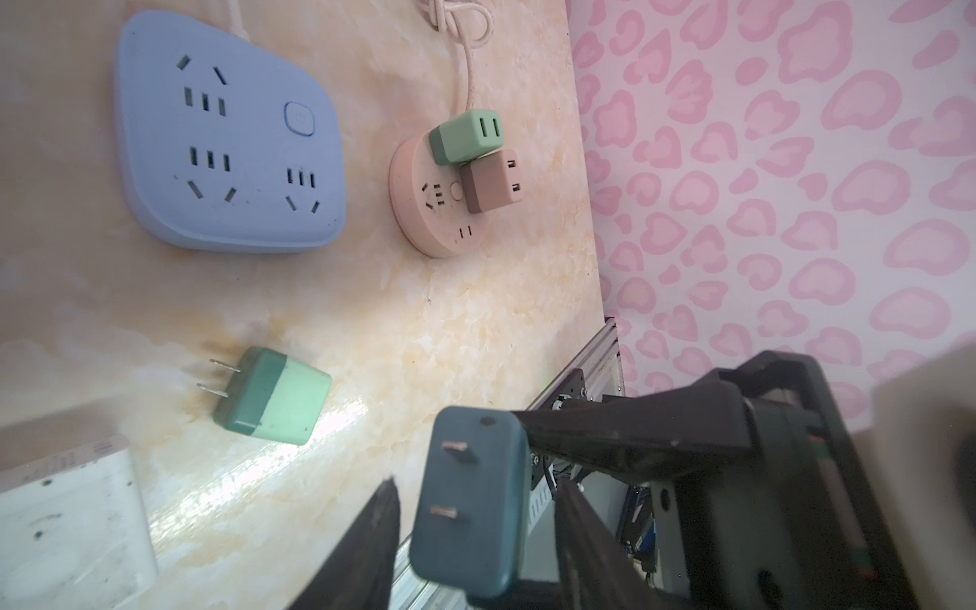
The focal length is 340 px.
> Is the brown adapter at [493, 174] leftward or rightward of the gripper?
right
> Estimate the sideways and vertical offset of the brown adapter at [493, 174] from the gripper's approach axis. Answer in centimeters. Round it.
right: 2 / up: 5
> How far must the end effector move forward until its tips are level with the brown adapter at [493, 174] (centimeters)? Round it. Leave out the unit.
24
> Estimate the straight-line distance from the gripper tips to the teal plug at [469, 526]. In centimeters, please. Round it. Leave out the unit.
1
